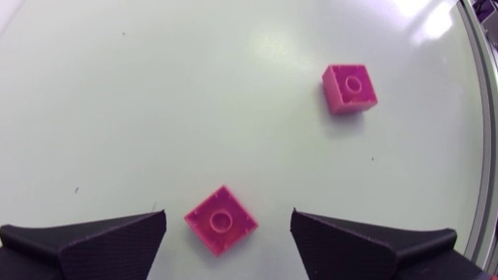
Input: How far from the camera would you say the small pink square brick @ 220,220 is?
(1) 0.125 metres (2) 0.244 metres
Output: (1)
Input: Could you tell me whether the small pink square brick @ 220,220 would fit into a gap 0.062 metres wide?
(1) No (2) Yes
Output: (2)
